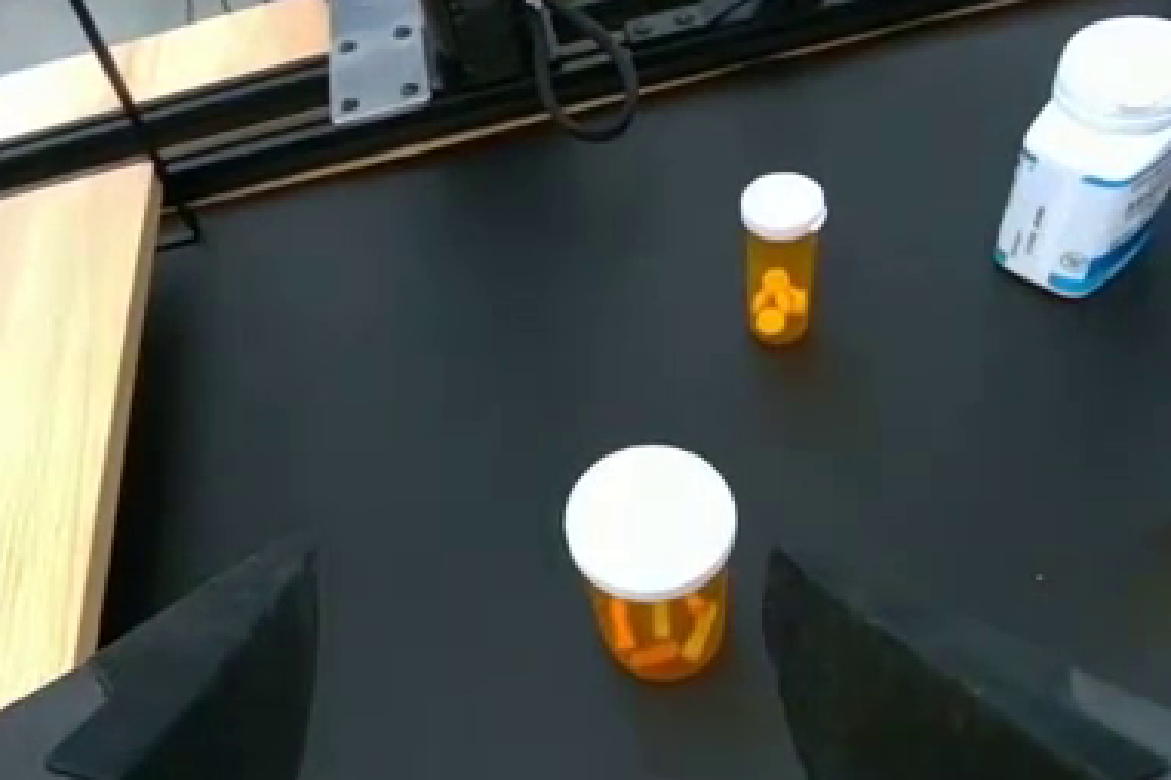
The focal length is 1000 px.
### In a NumPy image array indexed as img[row, col] with row 0 at the top, is the row index of the white bottle at column 1111, row 127 smaller than that of the white cap at column 646, row 511?
Yes.

### If a wiper moved rightward across the whole photo, which would it pass later, the white bottle at column 1111, row 127 or the white cap at column 646, row 511?
The white bottle.

